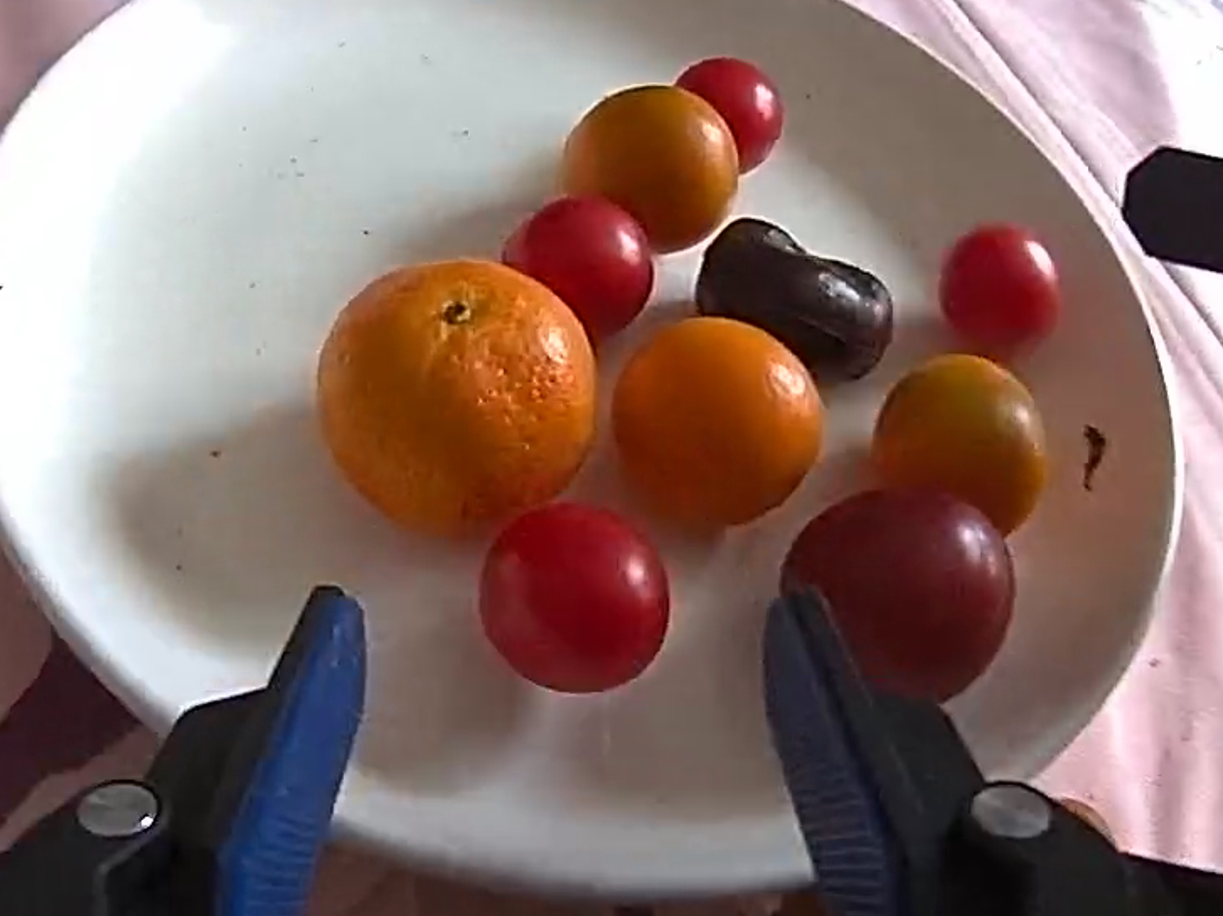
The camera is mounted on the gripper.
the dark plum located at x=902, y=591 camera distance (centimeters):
15.3
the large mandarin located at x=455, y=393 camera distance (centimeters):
15.8
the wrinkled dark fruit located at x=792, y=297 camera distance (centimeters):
19.8
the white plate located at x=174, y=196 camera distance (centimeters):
21.7
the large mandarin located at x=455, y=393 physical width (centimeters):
4.6
